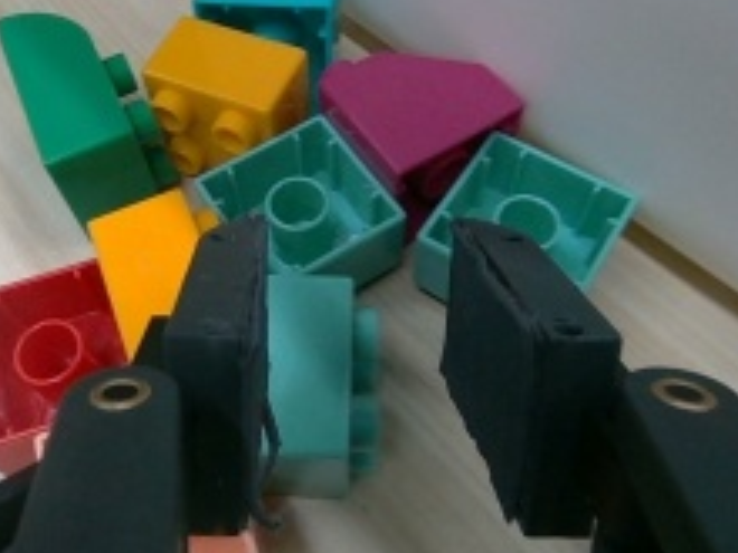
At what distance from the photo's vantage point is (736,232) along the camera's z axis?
139 mm

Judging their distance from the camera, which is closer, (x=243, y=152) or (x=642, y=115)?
(x=642, y=115)

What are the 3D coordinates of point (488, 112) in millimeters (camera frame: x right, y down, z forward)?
(24, -33, 149)

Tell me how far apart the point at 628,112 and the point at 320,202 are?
6.1cm

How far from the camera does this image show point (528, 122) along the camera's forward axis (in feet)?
0.522

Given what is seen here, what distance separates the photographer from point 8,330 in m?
0.141

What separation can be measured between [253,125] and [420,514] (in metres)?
0.084

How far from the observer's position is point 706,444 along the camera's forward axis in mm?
66

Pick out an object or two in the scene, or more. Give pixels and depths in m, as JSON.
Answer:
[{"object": "teal brick", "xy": [310, 380], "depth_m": 0.097}]

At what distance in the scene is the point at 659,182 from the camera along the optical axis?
14.3 centimetres

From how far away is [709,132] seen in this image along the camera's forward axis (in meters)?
0.126

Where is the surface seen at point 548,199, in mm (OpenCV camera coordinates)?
(37, -16, 156)

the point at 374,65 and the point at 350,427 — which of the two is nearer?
the point at 350,427

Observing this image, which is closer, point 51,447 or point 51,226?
point 51,447

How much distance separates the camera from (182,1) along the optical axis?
0.204m

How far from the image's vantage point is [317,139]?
0.156 metres

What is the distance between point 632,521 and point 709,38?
0.077m
